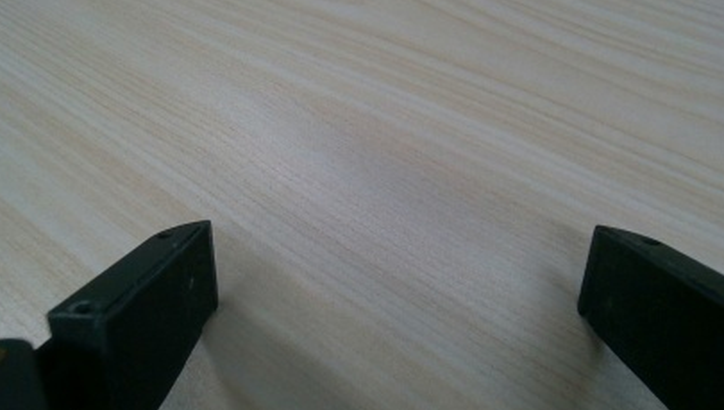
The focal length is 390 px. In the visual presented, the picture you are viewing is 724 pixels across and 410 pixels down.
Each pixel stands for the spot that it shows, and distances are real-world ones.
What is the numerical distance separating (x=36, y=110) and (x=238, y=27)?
7.3 centimetres

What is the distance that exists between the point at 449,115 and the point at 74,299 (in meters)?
0.11

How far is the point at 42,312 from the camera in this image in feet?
0.32

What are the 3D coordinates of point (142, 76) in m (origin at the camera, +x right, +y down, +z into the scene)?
(-0.076, -0.045, 0.134)

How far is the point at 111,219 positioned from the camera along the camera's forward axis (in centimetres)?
10.9

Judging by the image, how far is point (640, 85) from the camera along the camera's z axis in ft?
0.44

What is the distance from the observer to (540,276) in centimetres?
10.3

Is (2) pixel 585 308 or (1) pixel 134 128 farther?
(1) pixel 134 128

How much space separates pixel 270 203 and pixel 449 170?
0.05m

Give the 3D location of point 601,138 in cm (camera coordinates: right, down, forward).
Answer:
(7.6, -2.1, 12.3)

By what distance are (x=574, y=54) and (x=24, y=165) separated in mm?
186

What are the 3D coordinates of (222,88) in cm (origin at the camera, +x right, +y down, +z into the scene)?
(-4.7, -3.9, 13.1)

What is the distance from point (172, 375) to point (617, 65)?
6.40 inches

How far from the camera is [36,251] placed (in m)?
0.10

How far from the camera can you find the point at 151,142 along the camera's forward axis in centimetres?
12.1

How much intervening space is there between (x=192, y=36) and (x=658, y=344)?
0.532 ft

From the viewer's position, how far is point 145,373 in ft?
0.20

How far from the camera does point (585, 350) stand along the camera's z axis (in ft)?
0.31

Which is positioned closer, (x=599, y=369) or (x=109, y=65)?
(x=599, y=369)

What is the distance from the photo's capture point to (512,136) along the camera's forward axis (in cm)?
12.3

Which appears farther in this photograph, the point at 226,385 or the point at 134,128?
the point at 134,128
